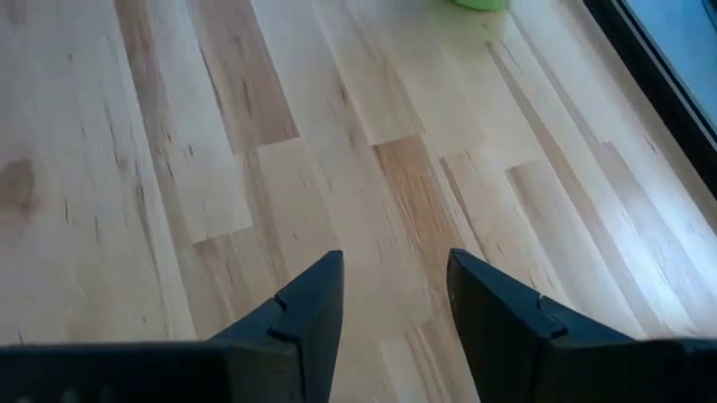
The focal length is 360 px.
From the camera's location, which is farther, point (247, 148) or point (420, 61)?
point (420, 61)

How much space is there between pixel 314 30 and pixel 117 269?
0.205 m

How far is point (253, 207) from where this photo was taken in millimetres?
215

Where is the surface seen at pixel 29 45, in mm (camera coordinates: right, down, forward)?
(-204, -96, 218)

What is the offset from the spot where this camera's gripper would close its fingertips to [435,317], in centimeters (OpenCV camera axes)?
(3.1, 5.0, 10.6)

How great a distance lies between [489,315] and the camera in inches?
3.07

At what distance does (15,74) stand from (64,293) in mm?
137

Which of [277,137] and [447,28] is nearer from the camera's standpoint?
[277,137]

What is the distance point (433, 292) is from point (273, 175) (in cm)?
12.1

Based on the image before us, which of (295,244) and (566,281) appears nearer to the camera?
(295,244)

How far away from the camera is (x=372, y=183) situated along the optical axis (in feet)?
0.781

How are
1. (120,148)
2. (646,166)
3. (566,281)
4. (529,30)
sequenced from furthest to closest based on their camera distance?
1. (529,30)
2. (646,166)
3. (566,281)
4. (120,148)

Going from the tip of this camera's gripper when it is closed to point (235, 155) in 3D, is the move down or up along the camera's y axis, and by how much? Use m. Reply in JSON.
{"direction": "up", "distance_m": 0.048}

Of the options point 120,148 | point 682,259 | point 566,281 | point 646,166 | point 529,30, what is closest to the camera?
point 120,148

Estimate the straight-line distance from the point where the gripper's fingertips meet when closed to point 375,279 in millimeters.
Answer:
110

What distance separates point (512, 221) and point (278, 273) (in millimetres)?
161

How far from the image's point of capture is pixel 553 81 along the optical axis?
0.310 meters

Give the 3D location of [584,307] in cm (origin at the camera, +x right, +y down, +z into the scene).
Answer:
(14.6, 7.0, 24.0)

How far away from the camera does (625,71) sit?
0.338 m

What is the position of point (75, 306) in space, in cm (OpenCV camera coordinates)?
(-14.3, 5.1, 17.7)

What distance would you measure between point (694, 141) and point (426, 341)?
304 mm

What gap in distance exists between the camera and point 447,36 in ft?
0.986

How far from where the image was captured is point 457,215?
9.59 inches

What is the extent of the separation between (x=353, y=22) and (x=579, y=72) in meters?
0.207

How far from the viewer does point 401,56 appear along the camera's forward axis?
0.923 feet

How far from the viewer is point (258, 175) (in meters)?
0.222

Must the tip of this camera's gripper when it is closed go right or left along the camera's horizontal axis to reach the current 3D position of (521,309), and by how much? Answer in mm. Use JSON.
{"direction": "right", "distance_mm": 19}
